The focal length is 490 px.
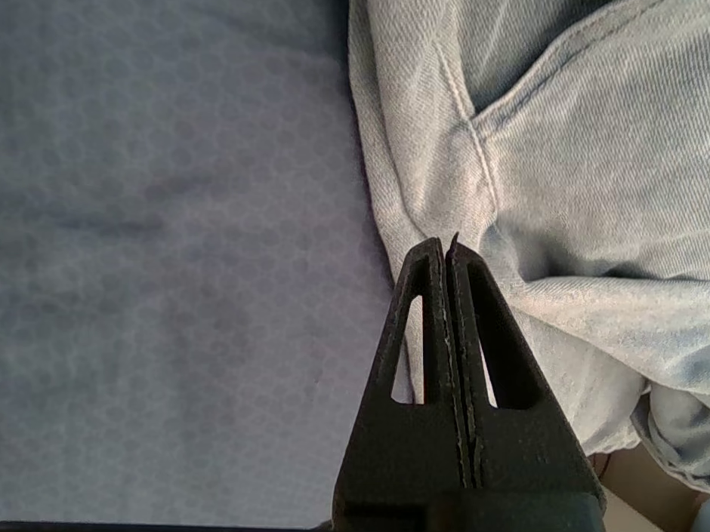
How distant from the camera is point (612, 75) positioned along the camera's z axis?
163 mm

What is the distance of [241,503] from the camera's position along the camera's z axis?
0.707ft

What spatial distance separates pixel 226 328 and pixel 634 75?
0.17 m

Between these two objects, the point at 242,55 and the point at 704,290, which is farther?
the point at 704,290

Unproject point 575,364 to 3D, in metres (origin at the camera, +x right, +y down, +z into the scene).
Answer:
(0.126, 0.057, 0.271)

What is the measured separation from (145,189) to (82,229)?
0.02 metres

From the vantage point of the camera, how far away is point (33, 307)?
0.16m

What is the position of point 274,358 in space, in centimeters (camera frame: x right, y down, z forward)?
(-3.1, 3.6, 19.3)

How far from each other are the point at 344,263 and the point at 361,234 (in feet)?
0.04

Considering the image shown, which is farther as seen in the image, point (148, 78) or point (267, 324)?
point (267, 324)

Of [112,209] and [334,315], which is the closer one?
[112,209]

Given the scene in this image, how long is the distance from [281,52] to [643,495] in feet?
5.31

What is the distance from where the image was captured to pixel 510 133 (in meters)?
0.18

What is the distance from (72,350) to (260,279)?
6.3 cm

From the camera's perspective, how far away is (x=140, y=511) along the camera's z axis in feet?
0.64

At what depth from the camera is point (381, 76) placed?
0.513 ft

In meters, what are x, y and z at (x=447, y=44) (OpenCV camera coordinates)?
(0.029, -0.070, 0.154)

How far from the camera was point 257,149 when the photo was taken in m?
0.17

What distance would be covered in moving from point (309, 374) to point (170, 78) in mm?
118

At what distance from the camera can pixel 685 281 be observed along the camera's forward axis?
0.22m

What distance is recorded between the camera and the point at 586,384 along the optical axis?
29.1 cm
